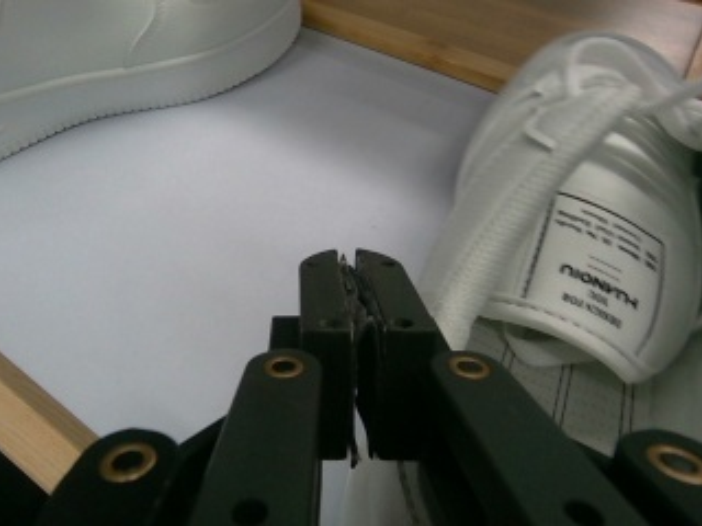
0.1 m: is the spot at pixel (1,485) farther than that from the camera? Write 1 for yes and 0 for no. 1
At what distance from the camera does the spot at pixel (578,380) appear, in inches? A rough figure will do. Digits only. 7
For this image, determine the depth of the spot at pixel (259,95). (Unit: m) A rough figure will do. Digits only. 0.29
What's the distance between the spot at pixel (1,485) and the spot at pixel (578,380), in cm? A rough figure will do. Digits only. 21
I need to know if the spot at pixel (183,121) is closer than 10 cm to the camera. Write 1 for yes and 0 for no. 0
